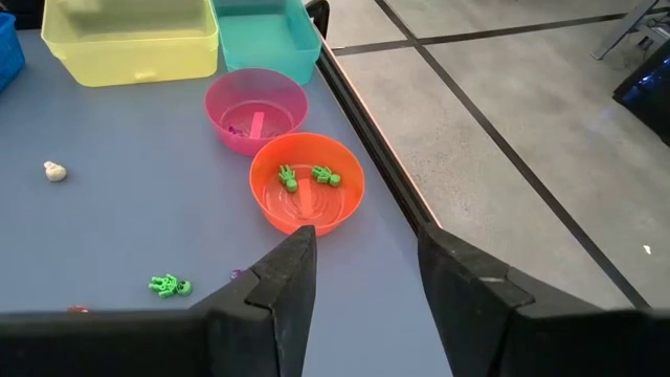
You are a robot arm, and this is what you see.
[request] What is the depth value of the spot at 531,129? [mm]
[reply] 1838 millimetres.
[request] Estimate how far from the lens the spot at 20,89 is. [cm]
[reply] 40.3 centimetres.
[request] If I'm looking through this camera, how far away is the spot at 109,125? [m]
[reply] 0.395 metres.
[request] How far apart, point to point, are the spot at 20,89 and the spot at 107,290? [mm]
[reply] 291 millimetres.
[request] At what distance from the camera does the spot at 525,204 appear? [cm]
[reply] 153.0 centimetres.
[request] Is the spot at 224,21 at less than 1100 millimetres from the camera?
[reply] Yes.
